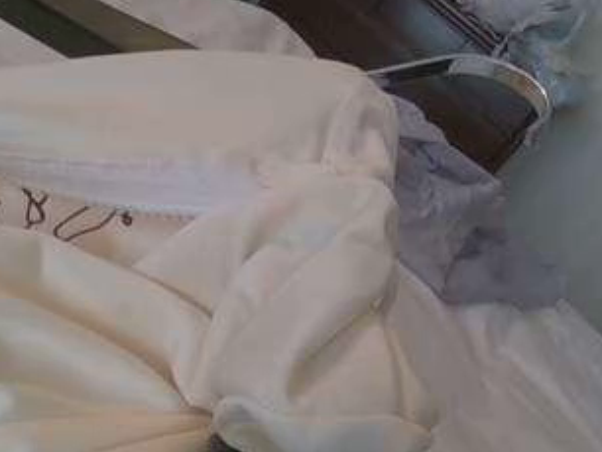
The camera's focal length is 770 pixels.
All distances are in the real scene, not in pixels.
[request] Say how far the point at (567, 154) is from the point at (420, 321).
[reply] That's roughly 2563 mm.
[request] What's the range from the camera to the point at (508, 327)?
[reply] 1044 mm, roughly.
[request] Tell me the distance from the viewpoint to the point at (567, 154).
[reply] It's roughly 3165 mm from the lens.
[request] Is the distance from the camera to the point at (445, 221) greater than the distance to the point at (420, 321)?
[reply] yes
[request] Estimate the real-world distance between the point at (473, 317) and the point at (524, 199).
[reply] I'd say 2389 mm.
